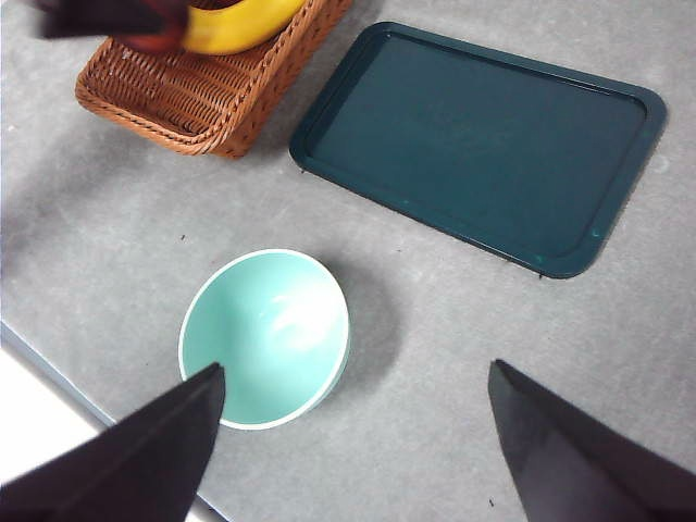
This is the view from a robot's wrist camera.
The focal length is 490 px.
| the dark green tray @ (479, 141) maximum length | 26.9 cm. |
